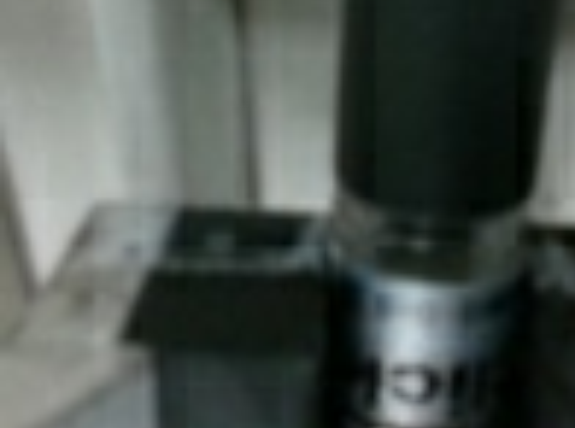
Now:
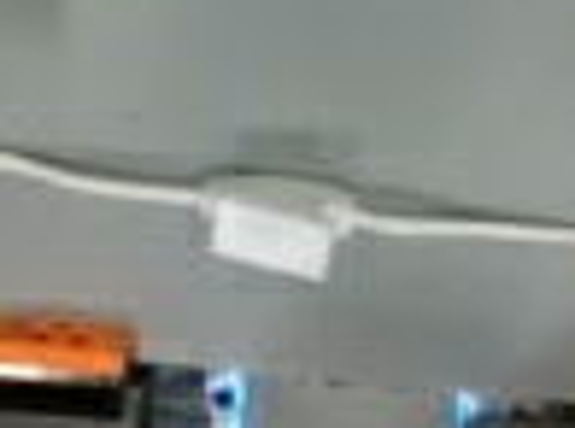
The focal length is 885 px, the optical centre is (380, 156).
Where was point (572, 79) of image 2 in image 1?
out of view
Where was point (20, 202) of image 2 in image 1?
out of view
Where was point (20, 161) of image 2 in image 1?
out of view
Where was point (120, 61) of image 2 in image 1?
out of view
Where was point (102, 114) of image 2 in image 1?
out of view
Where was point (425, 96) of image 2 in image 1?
out of view
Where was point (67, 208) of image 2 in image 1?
out of view
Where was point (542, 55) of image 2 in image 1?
out of view
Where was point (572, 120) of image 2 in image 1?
out of view
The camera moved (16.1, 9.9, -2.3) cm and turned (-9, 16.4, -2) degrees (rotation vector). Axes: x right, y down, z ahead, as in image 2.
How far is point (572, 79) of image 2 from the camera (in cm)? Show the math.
In image 1: out of view, so can't triangulate
Depth by eye ≈ 31.5 cm
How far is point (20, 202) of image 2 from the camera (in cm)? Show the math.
In image 1: out of view, so can't triangulate
Depth by eye ≈ 35.3 cm
